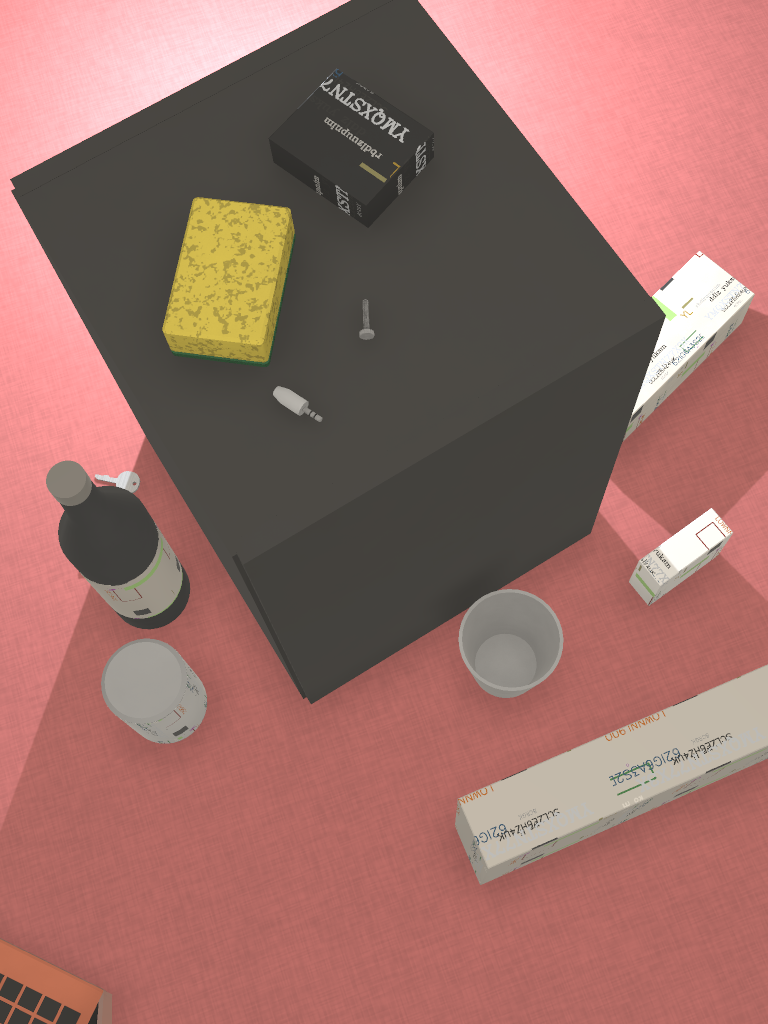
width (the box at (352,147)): 87 mm.
